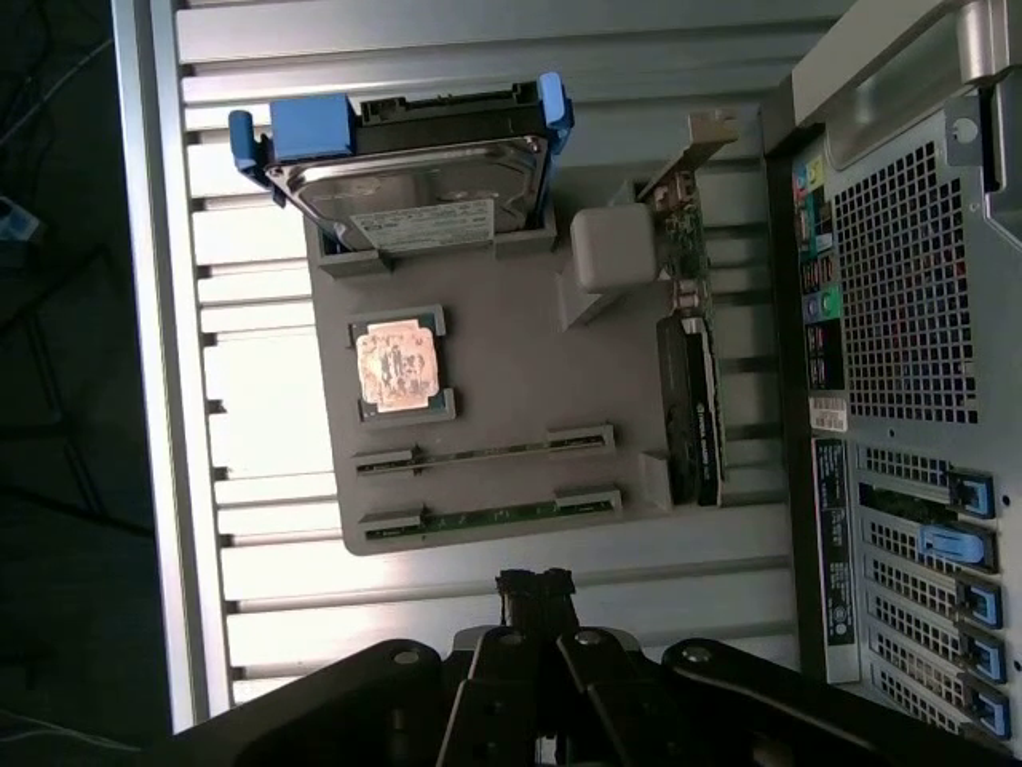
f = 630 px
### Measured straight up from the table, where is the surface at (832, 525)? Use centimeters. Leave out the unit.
1.7

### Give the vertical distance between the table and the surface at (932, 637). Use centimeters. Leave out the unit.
8.0

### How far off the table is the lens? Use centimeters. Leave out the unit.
37.0

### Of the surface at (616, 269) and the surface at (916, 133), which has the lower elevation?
surface at (916, 133)

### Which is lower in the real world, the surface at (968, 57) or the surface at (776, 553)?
surface at (776, 553)

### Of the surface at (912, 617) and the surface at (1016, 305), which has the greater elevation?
surface at (1016, 305)

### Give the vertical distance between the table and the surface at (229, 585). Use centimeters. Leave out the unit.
0.0

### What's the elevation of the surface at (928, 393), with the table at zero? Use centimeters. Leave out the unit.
11.5

